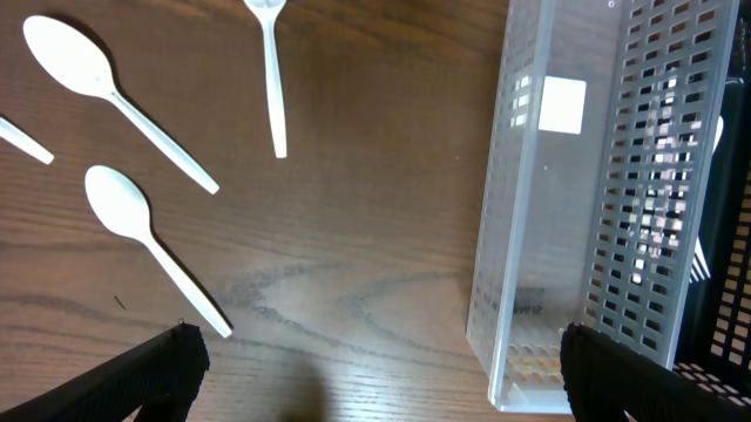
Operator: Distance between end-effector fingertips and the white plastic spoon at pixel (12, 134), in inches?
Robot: 13.5 inches
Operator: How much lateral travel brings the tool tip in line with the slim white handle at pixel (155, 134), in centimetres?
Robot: Left: 17.2 centimetres
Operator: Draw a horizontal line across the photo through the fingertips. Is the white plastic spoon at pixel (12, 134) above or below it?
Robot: Above
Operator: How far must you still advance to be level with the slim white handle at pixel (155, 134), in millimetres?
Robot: 218 millimetres
